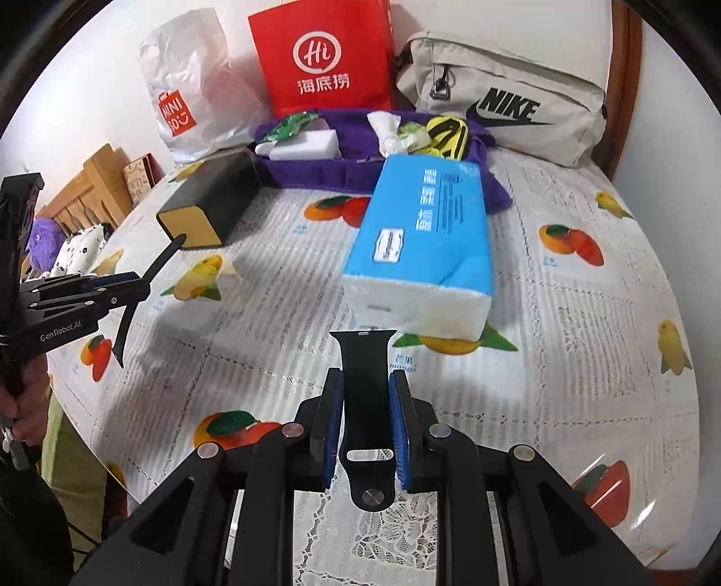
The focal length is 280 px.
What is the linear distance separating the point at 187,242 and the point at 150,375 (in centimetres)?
16.1

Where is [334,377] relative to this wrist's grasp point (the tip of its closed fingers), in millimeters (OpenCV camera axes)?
(-14, -7, -18)

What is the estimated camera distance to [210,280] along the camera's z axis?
245 mm

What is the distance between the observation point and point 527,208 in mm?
262

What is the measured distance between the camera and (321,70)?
34.5 centimetres

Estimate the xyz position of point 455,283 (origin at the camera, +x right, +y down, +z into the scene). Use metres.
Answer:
(0.048, -0.012, 0.146)

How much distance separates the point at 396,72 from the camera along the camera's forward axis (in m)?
0.37

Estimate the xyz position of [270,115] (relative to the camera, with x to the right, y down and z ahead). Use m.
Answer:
(-0.196, -0.389, 0.443)

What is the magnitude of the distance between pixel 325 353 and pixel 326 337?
0.01 metres

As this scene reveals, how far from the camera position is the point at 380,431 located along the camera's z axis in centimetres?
11.4

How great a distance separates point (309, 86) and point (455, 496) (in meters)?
0.56

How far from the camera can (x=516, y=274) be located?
0.21 metres

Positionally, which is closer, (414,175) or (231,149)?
(414,175)

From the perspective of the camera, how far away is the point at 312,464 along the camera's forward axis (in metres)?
0.07

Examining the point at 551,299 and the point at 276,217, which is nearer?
the point at 551,299

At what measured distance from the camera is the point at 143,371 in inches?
7.54

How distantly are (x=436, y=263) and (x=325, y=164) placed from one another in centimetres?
20.2

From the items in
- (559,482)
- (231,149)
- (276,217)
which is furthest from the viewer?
(231,149)

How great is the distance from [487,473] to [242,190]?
1.122ft

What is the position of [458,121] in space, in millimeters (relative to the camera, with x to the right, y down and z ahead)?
(115, -230, 276)

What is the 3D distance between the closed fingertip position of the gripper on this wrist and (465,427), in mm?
74

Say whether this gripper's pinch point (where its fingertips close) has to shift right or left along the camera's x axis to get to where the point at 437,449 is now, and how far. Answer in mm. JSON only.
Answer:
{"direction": "right", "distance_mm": 20}

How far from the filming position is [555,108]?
26.7 cm

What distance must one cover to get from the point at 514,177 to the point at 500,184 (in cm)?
5.6

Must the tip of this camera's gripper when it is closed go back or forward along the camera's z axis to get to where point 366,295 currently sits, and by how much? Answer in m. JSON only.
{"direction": "forward", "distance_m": 0.041}

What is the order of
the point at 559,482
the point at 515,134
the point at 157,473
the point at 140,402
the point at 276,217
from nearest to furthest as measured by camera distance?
the point at 559,482
the point at 157,473
the point at 140,402
the point at 276,217
the point at 515,134

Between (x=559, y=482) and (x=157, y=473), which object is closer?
(x=559, y=482)
